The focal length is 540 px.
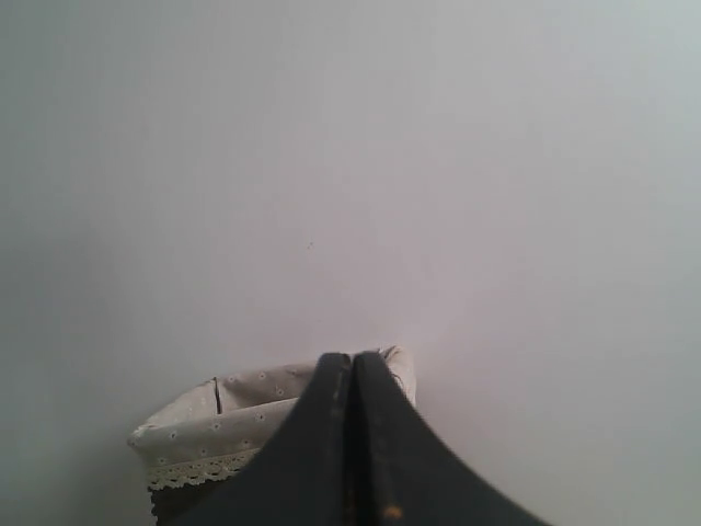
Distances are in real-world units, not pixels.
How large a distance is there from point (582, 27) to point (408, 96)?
243 millimetres

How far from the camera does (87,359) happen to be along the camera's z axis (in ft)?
2.63

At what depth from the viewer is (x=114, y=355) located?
0.80 m

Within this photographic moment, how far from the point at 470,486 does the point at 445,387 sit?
722mm

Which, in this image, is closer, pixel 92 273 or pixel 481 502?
pixel 481 502

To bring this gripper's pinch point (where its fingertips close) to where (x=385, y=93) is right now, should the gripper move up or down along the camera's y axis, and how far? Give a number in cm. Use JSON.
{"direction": "up", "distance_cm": 23.6}

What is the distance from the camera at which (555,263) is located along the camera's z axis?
74.0cm

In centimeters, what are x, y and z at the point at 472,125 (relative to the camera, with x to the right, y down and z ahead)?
(17.0, -15.9, 73.9)

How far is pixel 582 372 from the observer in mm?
740

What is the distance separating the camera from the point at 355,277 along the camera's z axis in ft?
2.51

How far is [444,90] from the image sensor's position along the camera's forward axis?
0.74 m

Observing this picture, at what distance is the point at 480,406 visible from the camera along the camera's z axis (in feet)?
2.48

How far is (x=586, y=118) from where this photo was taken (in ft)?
2.38

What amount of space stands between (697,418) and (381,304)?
1.452 feet

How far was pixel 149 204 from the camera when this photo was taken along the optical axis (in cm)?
77.6

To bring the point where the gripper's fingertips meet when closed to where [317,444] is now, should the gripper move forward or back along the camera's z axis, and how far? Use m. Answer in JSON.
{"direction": "back", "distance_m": 0.041}

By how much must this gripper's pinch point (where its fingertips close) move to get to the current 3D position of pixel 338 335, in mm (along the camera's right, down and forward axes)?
(-12, 102, 651)

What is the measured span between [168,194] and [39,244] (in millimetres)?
204

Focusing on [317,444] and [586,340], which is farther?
[586,340]

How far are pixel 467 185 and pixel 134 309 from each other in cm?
50.9

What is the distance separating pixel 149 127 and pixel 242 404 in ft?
1.36

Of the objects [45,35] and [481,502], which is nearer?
[481,502]

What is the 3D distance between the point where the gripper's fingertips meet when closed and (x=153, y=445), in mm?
514

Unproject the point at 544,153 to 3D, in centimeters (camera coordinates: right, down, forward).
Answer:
(26.7, -11.9, 73.4)

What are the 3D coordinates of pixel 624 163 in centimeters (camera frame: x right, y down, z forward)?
(36.9, -10.4, 72.5)
